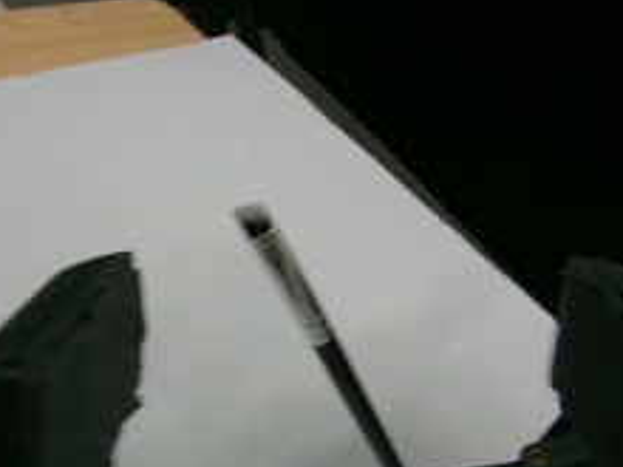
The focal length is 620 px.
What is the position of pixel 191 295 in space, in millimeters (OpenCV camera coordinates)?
(-68, 35, 345)

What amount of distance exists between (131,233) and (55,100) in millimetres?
122

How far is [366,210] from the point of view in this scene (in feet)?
1.509

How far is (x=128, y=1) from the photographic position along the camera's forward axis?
569 mm

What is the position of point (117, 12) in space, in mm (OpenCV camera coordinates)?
(-171, -194, 549)

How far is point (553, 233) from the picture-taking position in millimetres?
1147

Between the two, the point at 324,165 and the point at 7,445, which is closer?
the point at 7,445

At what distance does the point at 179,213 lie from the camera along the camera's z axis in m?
0.385

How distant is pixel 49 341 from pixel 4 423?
1.1 cm

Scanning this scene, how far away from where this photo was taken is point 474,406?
372 millimetres

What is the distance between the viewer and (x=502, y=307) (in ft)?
1.464

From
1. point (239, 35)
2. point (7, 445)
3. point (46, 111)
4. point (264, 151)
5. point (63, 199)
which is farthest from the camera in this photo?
point (239, 35)

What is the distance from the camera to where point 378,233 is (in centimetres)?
44.8

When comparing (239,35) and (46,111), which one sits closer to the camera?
(46,111)

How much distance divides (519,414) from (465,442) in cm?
5.2

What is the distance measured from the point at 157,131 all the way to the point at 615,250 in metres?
0.906

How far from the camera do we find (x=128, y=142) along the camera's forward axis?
0.410 metres

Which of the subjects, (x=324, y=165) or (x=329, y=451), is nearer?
(x=329, y=451)

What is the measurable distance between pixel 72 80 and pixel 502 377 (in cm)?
35.5

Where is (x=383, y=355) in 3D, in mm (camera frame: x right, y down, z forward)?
(43, 74, 370)

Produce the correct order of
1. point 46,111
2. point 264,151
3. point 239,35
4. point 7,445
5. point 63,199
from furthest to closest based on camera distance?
point 239,35 → point 264,151 → point 46,111 → point 63,199 → point 7,445

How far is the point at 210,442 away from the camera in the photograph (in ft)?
0.950

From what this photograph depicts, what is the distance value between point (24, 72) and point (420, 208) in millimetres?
313
